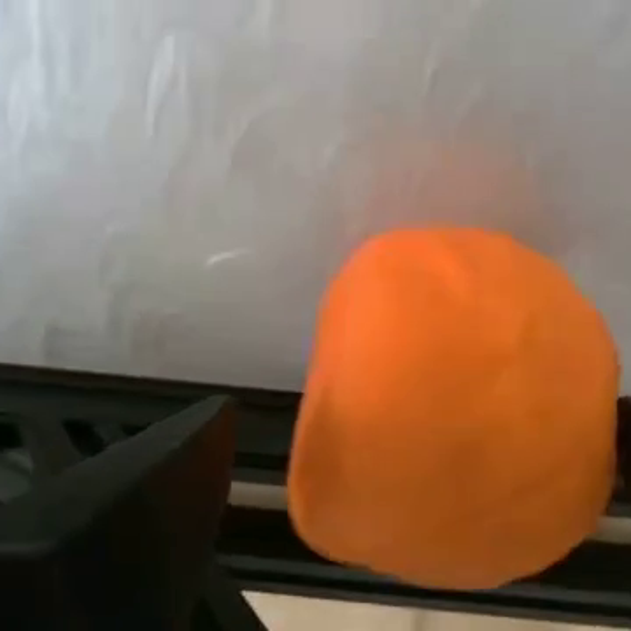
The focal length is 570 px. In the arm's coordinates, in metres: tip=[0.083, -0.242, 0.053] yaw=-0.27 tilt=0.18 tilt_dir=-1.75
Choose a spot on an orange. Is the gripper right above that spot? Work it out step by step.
Orange: at (458, 407)
Spot straight below the gripper: (429, 420)
Gap right in the picture: about 0.003 m
Gap up in the picture: about 0.010 m
Picture right, in the arm's axes = (cos(yaw), sin(yaw)) = (cos(-0.27), sin(-0.27)) = (0.964, -0.267)
Picture up, in the arm's axes = (-sin(yaw), cos(yaw)) = (0.267, 0.964)
Move = gap right * picture right + gap up * picture up = 0.003 * (0.964, -0.267) + 0.010 * (0.267, 0.964) = (0.006, 0.009) m
Goal = tip + move = (0.083, -0.242) + (0.006, 0.009) = (0.089, -0.233) m
Length of the move = sqrt(0.006^2 + 0.009^2) = 0.011 m
Lined up (within 0.02 m)? 0.011 < 0.02, so yes
